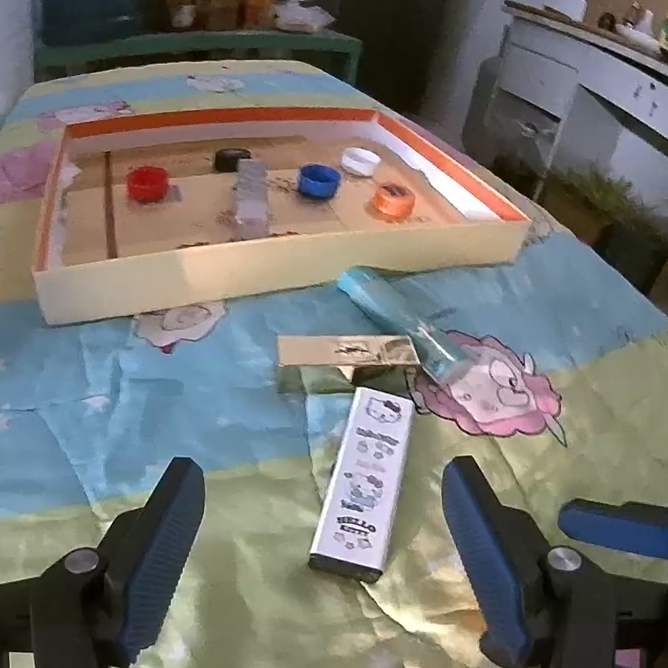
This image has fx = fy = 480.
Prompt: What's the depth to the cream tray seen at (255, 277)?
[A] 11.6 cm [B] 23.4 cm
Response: B

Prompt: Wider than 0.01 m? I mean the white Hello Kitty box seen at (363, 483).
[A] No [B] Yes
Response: B

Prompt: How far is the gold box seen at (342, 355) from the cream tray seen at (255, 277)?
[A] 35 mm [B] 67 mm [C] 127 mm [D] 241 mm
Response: B

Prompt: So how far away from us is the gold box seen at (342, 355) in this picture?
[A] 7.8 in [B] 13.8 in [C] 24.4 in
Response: A

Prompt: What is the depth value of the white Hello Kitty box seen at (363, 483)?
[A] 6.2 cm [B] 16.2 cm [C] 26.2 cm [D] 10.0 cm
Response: B

